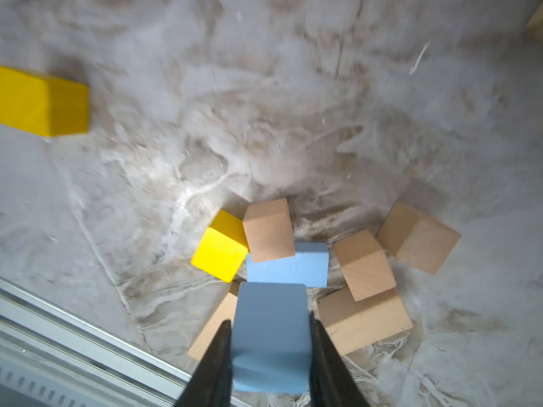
pixel column 531, row 355 camera distance - 206 millimetres
estimated depth of pixel column 475, row 392 - 223 millimetres
3D distance between pixel column 494, row 166 and pixel column 531, row 355 - 179 millimetres
dist pixel column 475, row 392 to pixel column 392, row 343 - 106 millimetres
which nearer pixel column 392, row 343 or pixel column 26, row 103 - pixel column 26, row 103
depth reading for pixel column 491, row 85 - 141 millimetres
d(pixel column 26, row 103, pixel column 161, row 346) - 203 millimetres
pixel column 494, row 166 compared to pixel column 161, row 346, nearer - pixel column 494, row 166
